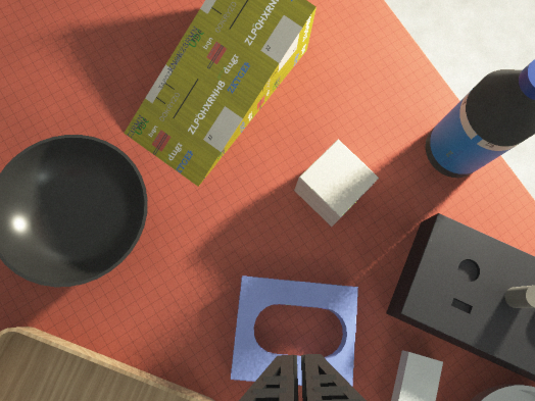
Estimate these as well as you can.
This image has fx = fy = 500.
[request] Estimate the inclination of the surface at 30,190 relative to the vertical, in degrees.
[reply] 45 degrees
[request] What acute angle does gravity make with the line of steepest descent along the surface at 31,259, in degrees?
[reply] 37 degrees
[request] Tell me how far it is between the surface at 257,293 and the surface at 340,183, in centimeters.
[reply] 13 centimetres
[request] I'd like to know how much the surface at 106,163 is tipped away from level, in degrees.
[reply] 49 degrees
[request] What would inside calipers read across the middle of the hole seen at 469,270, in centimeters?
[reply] 2 centimetres
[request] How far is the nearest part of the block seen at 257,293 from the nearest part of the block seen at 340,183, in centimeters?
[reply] 6 centimetres
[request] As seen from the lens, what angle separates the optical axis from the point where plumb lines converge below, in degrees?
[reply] 13 degrees
